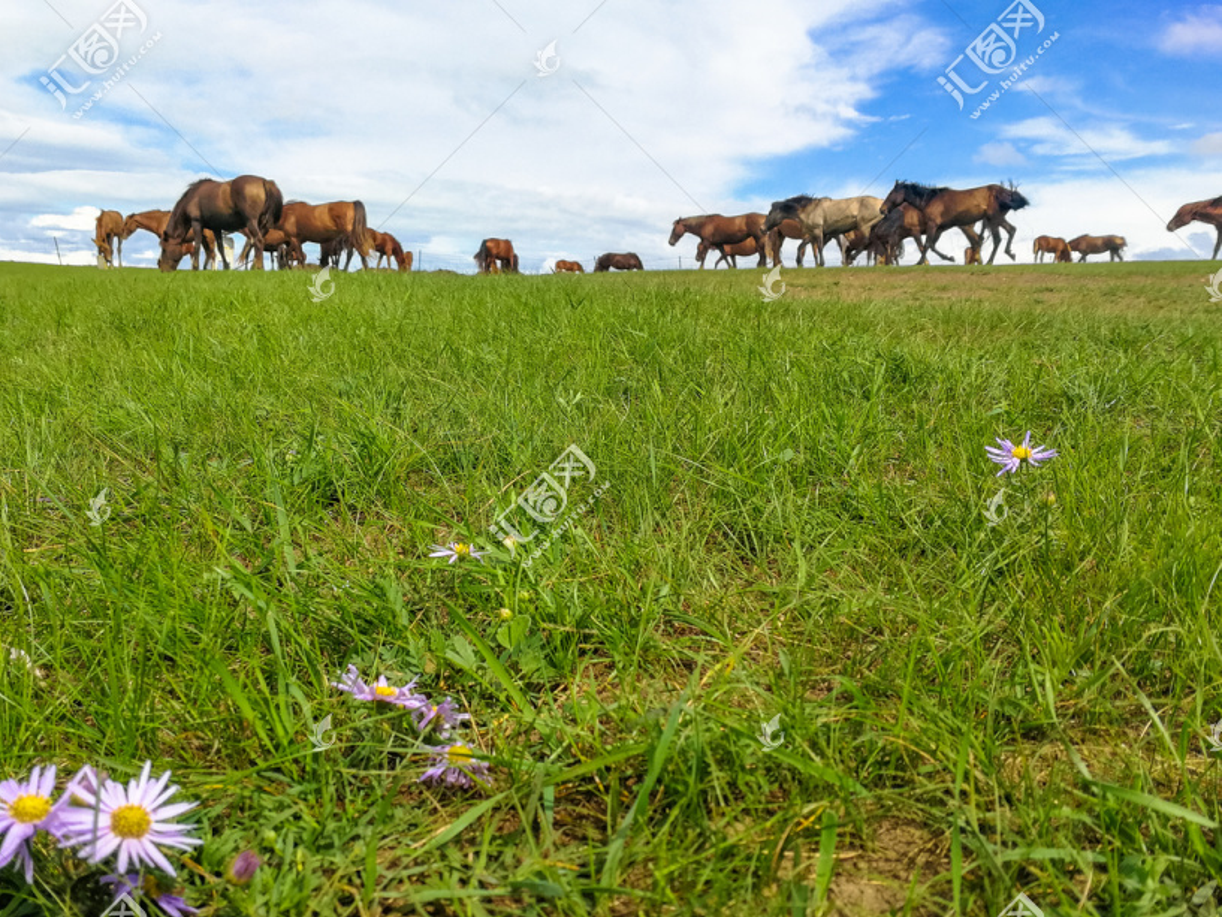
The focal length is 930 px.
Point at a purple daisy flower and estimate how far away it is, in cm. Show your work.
Location: (127, 822)
Edges: (65, 816), (189, 827)
Size in the image = √((189 − 65)² + (827 − 816)²) = 124 px
Physical size ≈ 3.8 cm
Distance = focal length × physical size ÷ size in the image = 930 × 3.8 ÷ 124 = 28.5 cm
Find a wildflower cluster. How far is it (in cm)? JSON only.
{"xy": [81, 825], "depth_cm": 27.9}
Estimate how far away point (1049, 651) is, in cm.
38.0
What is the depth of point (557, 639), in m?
0.401
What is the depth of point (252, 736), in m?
0.350
